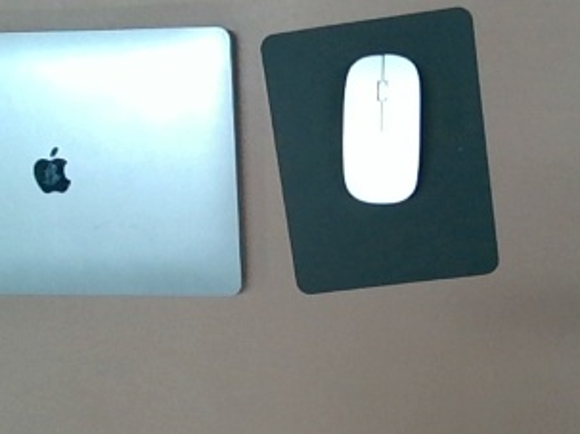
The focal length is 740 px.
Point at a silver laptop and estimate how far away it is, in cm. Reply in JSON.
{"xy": [48, 159], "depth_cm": 59.1}
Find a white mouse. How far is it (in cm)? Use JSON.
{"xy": [381, 140], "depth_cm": 56.9}
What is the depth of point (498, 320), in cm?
60.3
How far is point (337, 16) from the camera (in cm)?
56.8
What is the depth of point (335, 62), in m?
0.573
